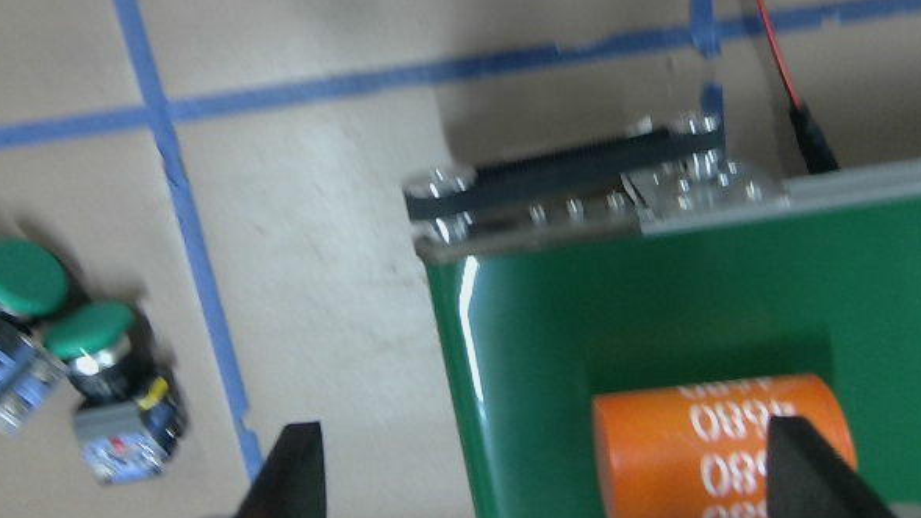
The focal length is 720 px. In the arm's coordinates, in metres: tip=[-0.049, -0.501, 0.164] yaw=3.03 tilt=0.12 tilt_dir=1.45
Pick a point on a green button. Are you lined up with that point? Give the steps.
Green button: pixel (21, 277)
Spot straight below the gripper: (519, 270)
Error right in the image ≈ -0.215 m
Error up in the image ≈ -0.020 m
Image right, in the arm's axes = (cos(yaw), sin(yaw)) = (cos(3.03), sin(3.03)) = (-0.994, 0.111)
Image up, in the arm's axes = (-sin(yaw), cos(yaw)) = (-0.111, -0.994)
Move = error right × image right + error up × image up = -0.215 × (-0.994, 0.111) + (-0.020) × (-0.111, -0.994) = (0.216, -0.004) m
Target = tip + move = (-0.049, -0.501) + (0.216, -0.004) = (0.167, -0.505) m
Length of the move = √(0.216² + (-0.004)²) = 0.216 m
Lined up (within 0.02 m)? 0.216 ≥ 0.02, so no
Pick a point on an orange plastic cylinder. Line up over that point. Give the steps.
Orange plastic cylinder: pixel (682, 453)
Spot straight below the gripper: (519, 270)
Error right in the image ≈ 0.052 m
Error up in the image ≈ -0.054 m
Image right, in the arm's axes = (cos(yaw), sin(yaw)) = (cos(3.03), sin(3.03)) = (-0.994, 0.111)
Image up, in the arm's axes = (-sin(yaw), cos(yaw)) = (-0.111, -0.994)
Move = error right × image right + error up × image up = 0.052 × (-0.994, 0.111) + (-0.054) × (-0.111, -0.994) = (-0.046, 0.059) m
Target = tip + move = (-0.049, -0.501) + (-0.046, 0.059) = (-0.095, -0.442) m
Length of the move = √((-0.046)² + 0.059²) = 0.075 m
Lined up already (within 0.02 m)? 0.075 ≥ 0.02, so no
